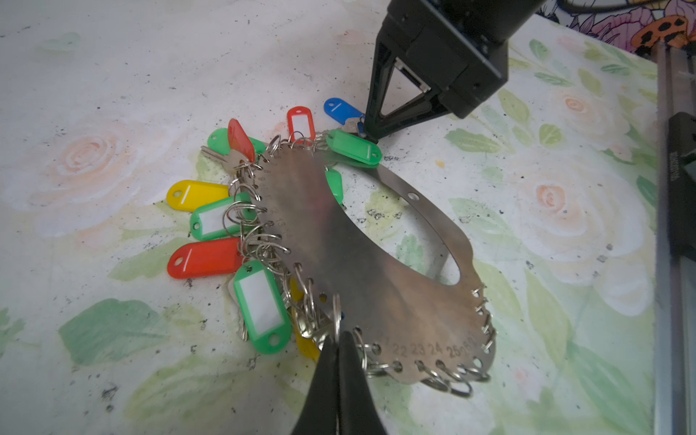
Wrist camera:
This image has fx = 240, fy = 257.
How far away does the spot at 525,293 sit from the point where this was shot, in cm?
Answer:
Approx. 16.2 cm
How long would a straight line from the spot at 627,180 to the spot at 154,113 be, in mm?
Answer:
Approx. 425 mm
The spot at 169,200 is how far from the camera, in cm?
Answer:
Approx. 16.6 cm
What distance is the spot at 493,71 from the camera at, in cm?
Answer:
Approx. 11.1 cm
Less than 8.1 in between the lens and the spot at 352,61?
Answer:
No
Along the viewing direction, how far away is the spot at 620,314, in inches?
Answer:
Approx. 6.4 in
